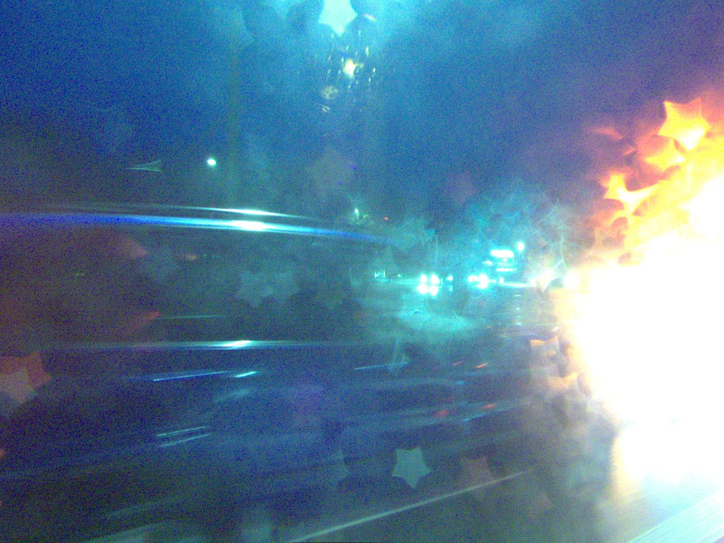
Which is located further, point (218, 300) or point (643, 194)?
point (643, 194)

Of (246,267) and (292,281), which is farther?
(292,281)

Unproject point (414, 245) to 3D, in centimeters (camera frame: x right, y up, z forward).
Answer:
(29, 14, 249)

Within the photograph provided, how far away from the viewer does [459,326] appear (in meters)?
2.53

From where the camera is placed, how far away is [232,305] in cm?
183

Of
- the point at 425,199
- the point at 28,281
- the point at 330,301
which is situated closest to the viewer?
the point at 28,281

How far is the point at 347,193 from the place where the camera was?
32713 mm

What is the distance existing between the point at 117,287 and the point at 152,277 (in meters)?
0.13

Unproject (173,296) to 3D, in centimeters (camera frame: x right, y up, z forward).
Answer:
(-73, -9, 167)

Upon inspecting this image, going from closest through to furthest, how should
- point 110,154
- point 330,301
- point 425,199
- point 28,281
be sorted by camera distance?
point 28,281 < point 110,154 < point 330,301 < point 425,199

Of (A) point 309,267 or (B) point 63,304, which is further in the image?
(A) point 309,267

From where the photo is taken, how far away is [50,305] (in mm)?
1523

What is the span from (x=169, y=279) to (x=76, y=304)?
12.7 inches

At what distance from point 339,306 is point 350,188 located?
31.0 meters

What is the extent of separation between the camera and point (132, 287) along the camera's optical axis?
1.61m

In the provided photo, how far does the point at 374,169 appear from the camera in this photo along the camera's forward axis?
5.80 meters

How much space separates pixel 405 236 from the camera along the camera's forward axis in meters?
2.46

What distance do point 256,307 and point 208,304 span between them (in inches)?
49.2

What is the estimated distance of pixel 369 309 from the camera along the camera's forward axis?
201 centimetres

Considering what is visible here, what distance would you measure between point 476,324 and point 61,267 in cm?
196

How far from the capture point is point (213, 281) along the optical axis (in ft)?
5.85

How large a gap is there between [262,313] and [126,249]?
134 centimetres

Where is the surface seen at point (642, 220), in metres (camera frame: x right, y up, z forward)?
(18.48, 3.25, 30.55)
